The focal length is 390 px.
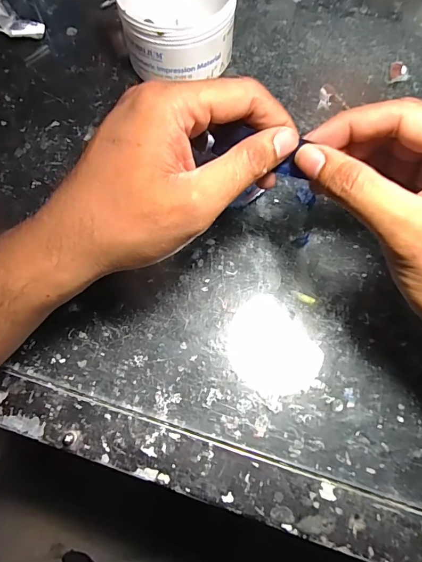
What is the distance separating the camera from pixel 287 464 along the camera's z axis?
23.4 cm

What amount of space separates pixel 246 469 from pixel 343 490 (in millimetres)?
56

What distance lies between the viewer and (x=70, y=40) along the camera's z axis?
0.353 metres

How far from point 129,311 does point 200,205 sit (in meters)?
0.116

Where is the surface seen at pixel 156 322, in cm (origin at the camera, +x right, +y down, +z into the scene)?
(-3.7, 2.7, 26.1)

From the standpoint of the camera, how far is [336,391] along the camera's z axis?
9.70 inches

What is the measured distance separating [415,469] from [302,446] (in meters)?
0.064

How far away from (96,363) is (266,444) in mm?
118

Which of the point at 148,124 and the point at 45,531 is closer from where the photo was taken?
the point at 148,124

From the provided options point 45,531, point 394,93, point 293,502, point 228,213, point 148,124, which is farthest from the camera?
point 45,531

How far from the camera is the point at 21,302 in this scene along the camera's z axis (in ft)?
0.607

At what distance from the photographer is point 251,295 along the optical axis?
0.880 ft

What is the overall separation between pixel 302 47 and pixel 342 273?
221mm

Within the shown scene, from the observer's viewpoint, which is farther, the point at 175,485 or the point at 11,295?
the point at 175,485

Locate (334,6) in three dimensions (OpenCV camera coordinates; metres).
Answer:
(0.117, -0.262, 0.369)

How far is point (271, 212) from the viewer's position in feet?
0.954

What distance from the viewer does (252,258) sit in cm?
27.7

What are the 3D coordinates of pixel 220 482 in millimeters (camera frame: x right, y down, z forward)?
(5, 118, 230)

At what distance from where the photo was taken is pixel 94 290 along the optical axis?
0.870 feet

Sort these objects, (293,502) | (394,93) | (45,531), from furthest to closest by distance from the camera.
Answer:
(45,531) → (394,93) → (293,502)

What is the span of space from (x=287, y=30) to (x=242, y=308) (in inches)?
10.75

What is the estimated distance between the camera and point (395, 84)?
0.333 metres

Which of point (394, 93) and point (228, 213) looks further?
point (394, 93)
